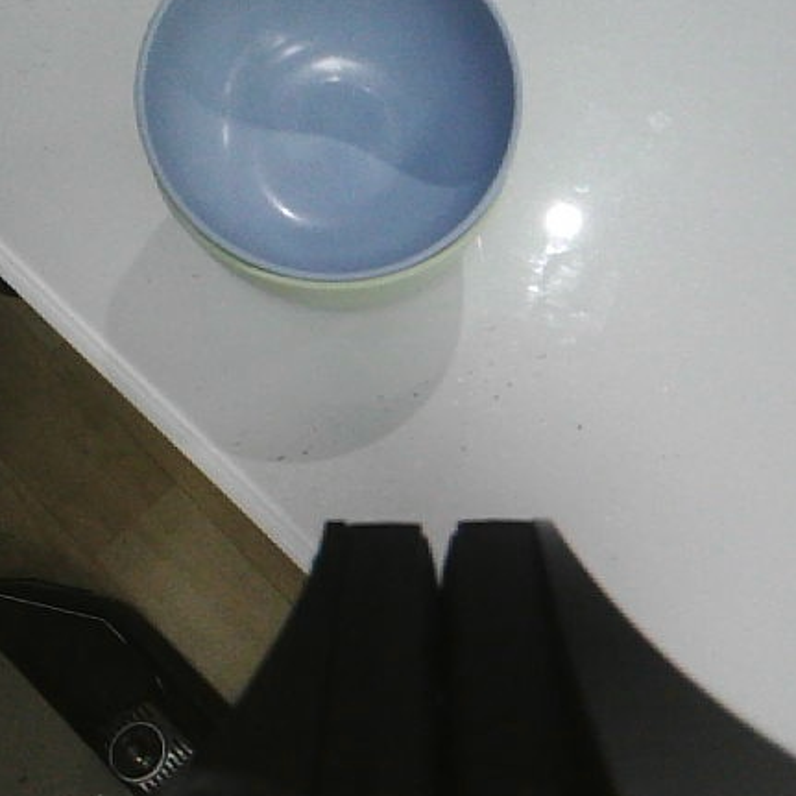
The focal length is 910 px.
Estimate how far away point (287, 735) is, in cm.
7.7
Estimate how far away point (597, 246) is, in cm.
38.7
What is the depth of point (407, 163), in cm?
37.0
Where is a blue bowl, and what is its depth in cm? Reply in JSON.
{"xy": [327, 89], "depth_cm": 37.5}
